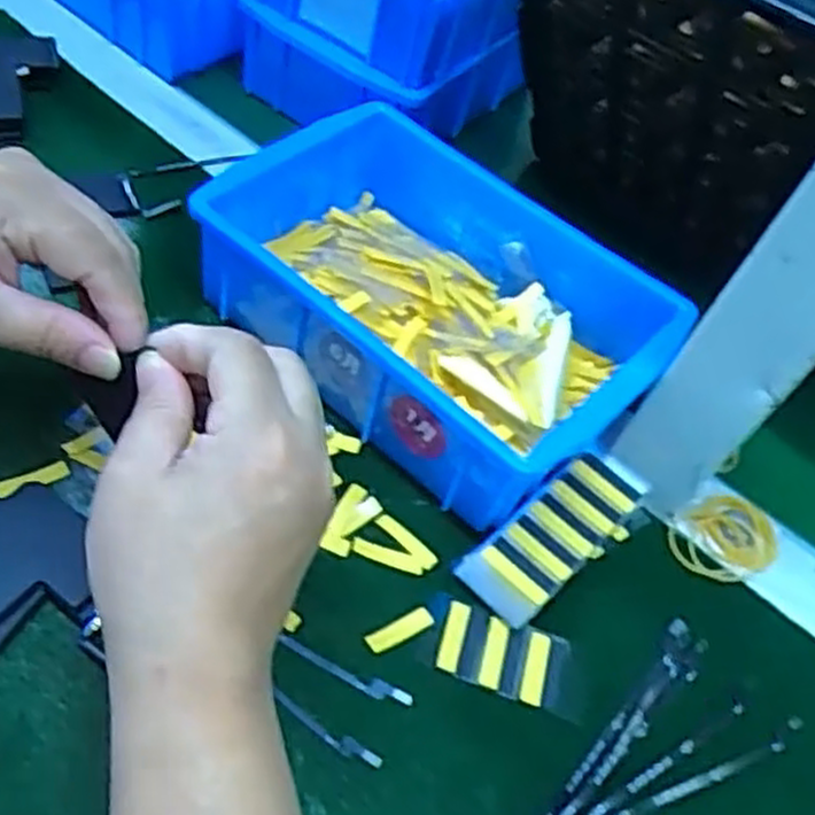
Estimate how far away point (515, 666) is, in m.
0.356
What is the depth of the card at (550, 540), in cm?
38.3
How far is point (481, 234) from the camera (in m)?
0.386
